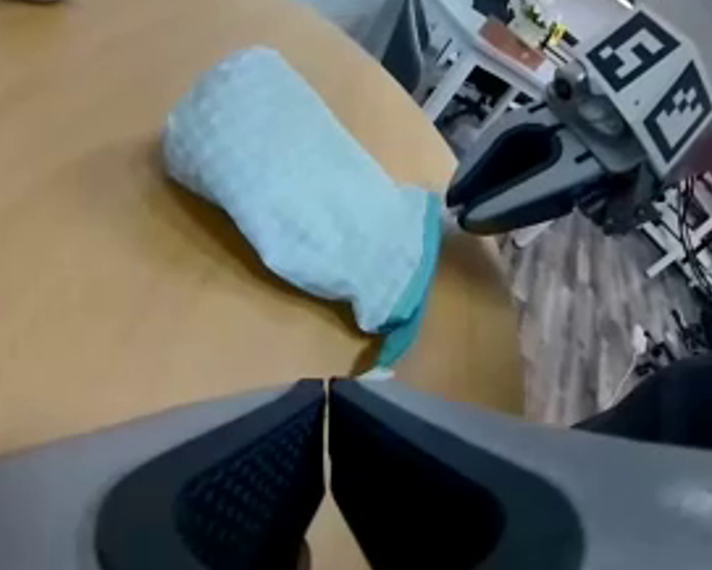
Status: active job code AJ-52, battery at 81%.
I'm checking: the surface at 492,308 further than 40 centimeters from the camera? True or false?
false
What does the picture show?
A pale blue fabric item with a teal edge lies on a wooden table, with a robot gripper beside it and another gripper's dark jaws in the foreground.
Report the point-to-point distance between the surface at 534,266 and the pouch at 285,190. Report lengths in centimetres. Number only.
228.1
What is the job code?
The job code is AJ-52.
What's the distance from my viewpoint to the pouch at 285,190? Report lengths in centimetres. Number only.
20.2
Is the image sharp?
No, the image is somewhat soft and blurry.
Kindly provide the distance between the surface at 172,161 and the surface at 529,51. Report lengths in centimetres. Number only.
149.5
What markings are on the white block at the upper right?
It has black and white square fiducial-style markers on its faces.
